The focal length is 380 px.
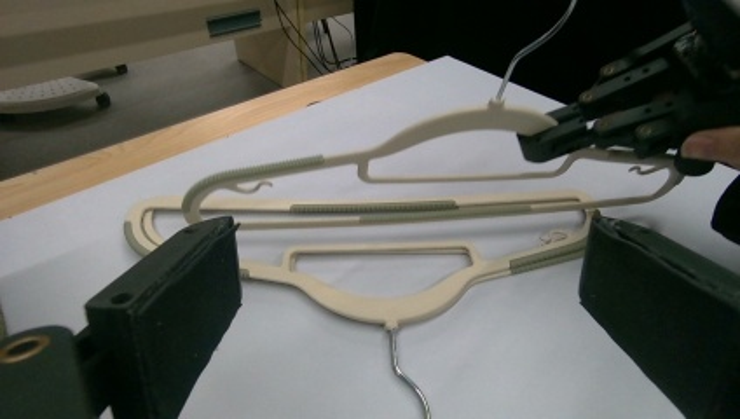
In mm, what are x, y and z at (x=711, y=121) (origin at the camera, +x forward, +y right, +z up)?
(203, 184, 48)

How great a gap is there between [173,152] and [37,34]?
1.017m

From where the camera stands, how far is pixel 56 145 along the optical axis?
1393 mm

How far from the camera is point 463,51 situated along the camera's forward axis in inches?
46.85

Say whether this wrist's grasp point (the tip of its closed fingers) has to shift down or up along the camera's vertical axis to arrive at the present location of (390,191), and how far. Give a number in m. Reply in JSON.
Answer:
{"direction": "up", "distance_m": 0.025}

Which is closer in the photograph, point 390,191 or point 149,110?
point 390,191

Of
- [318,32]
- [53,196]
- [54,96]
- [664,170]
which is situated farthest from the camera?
[318,32]

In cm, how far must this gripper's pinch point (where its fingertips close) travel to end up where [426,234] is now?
22.1

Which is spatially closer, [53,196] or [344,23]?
[53,196]

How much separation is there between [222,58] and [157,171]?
1914 millimetres

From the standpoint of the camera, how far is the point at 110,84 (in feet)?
5.721

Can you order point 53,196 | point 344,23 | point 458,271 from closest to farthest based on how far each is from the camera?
1. point 458,271
2. point 53,196
3. point 344,23

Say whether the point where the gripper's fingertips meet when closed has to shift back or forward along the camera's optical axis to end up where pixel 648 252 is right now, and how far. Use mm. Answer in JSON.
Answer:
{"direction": "back", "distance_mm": 39}

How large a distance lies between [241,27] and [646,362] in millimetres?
1615

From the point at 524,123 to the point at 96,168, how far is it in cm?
42.5

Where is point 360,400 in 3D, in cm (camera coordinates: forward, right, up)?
(22.7, -0.6, -11.5)

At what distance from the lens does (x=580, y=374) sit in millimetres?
245

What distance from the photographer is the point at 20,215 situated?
1.054 ft

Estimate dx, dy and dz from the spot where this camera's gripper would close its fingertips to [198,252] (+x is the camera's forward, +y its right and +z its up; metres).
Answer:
(-0.035, -0.045, -0.001)

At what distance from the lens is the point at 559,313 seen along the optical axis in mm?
278

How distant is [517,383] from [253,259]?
0.208m

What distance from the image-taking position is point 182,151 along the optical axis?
434 millimetres

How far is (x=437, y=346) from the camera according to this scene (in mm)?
255

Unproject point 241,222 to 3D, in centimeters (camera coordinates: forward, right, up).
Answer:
(32.9, -11.2, -1.1)

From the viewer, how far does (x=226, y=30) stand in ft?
4.550

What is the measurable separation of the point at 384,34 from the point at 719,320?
1.509 m

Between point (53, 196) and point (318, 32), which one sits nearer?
point (53, 196)
